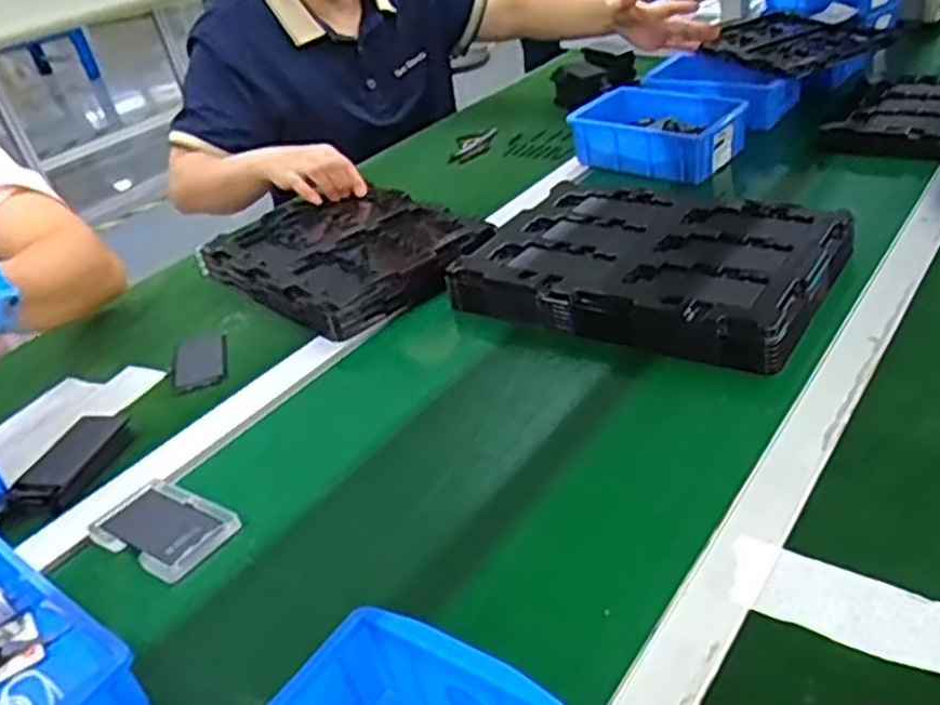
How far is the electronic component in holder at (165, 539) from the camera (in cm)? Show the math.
Edge pixels: (89, 535), (241, 524)
Physical size ≈ 10.9 cm
Size in pixels = √((241 − 89)² + (535 − 524)²) = 152 px
Focal length ≈ 840 px
Depth = focal length × physical size / size in pixels = 840 × 10.9 / 152 = 60.2 cm
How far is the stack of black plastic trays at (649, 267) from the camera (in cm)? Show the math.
Edge pixels: (457, 259), (826, 298)
Physical size ≈ 36.4 cm
Size in pixels = √((826 − 457)² + (298 − 259)²) = 371 px
Depth = focal length × physical size / size in pixels = 840 × 36.4 / 371 = 82.4 cm
